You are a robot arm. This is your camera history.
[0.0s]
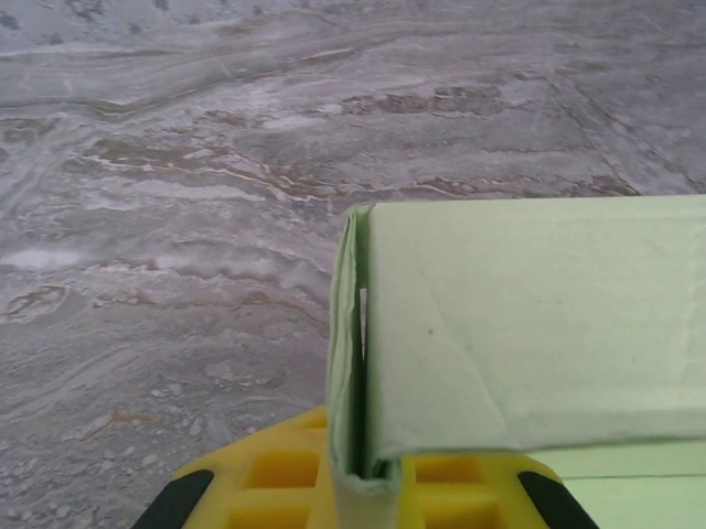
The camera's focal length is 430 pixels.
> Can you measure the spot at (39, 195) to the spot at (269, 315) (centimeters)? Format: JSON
{"value_cm": 14.5}
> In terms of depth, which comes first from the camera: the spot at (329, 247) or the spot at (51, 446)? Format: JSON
{"value": "spot at (51, 446)"}
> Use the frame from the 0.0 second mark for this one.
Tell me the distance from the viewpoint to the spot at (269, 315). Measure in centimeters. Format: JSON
{"value_cm": 17.3}
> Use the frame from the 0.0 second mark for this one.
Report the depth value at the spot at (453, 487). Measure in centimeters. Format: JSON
{"value_cm": 5.8}
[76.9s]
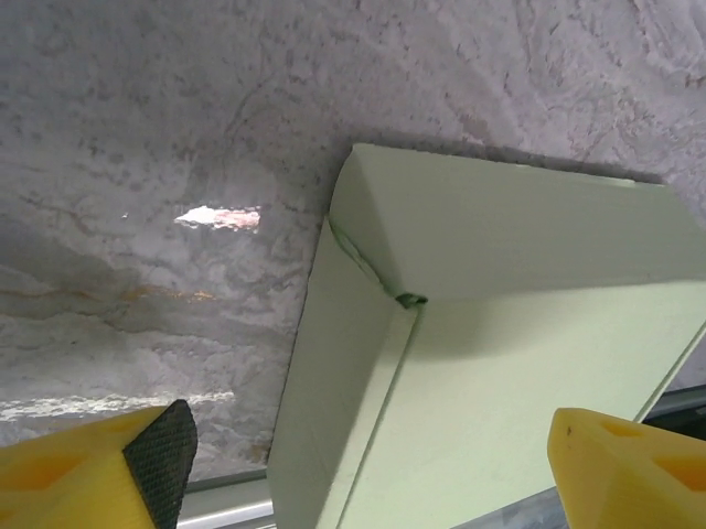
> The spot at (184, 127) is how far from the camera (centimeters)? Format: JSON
{"value_cm": 8.7}
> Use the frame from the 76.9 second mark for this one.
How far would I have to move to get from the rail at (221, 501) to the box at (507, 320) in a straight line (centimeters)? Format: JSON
{"value_cm": 12.2}
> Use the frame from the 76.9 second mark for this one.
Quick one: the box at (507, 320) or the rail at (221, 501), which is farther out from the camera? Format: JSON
{"value": "rail"}
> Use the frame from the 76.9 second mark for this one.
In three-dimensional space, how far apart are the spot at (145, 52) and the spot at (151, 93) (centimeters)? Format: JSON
{"value_cm": 0.7}
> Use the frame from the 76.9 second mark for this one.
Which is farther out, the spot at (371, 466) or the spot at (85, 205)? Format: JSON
{"value": "spot at (371, 466)"}
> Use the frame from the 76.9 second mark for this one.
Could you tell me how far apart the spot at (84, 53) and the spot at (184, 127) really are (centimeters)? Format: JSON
{"value_cm": 2.0}
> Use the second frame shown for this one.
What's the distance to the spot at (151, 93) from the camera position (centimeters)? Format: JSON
{"value_cm": 8.1}
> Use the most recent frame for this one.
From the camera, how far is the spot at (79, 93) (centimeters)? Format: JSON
{"value_cm": 7.6}
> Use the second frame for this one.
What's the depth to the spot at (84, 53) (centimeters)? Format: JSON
{"value_cm": 7.4}
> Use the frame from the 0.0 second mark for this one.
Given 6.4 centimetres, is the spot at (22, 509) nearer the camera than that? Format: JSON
{"value": false}
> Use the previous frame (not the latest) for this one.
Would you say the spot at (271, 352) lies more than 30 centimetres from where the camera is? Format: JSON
{"value": false}
